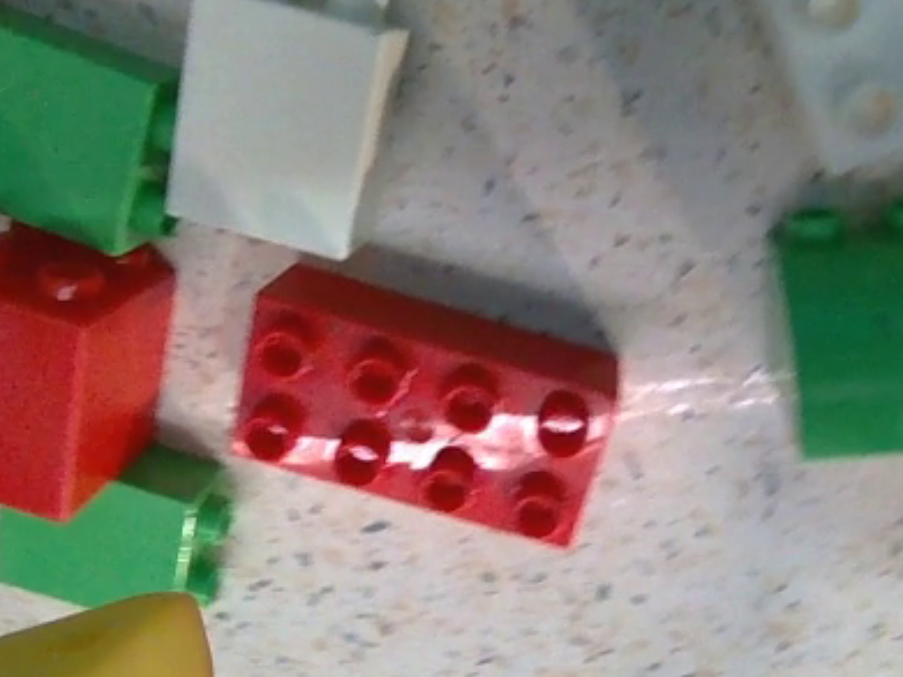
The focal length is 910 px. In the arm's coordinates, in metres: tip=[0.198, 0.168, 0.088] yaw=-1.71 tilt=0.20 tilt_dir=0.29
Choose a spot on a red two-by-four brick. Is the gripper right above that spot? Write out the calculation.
Red two-by-four brick: pixel (442, 410)
Going straight down, the gripper lands at: (592, 411)
Error right in the image ≈ -0.025 m
Error up in the image ≈ 0.001 m
Image right, in the arm's axes = (cos(yaw), sin(yaw)) = (cos(-1.71), sin(-1.71)) = (-0.139, -0.990)
Image up, in the arm's axes = (-sin(yaw), cos(yaw)) = (0.990, -0.139)
Move = error right × image right + error up × image up = -0.025 × (-0.139, -0.990) + 0.001 × (0.990, -0.139) = (0.004, 0.025) m
New position = tip + move = (0.198, 0.168) + (0.004, 0.025) = (0.202, 0.193) m
Length of the move = √(0.004² + 0.025²) = 0.025 m
Lined up (within 0.02 m)? 0.025 ≥ 0.02, so no
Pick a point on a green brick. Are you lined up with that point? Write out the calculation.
Green brick: pixel (47, 123)
Going straight down, the gripper lands at: (592, 411)
Error right in the image ≈ -0.091 m
Error up in the image ≈ 0.049 m
Image right, in the arm's axes = (cos(yaw), sin(yaw)) = (cos(-1.71), sin(-1.71)) = (-0.139, -0.990)
Image up, in the arm's axes = (-sin(yaw), cos(yaw)) = (0.990, -0.139)
Move = error right × image right + error up × image up = -0.091 × (-0.139, -0.990) + 0.049 × (0.990, -0.139) = (0.061, 0.083) m
New position = tip + move = (0.198, 0.168) + (0.061, 0.083) = (0.259, 0.251) m
Length of the move = √(0.061² + 0.083²) = 0.103 m
Lined up (within 0.02 m)? 0.103 ≥ 0.02, so no
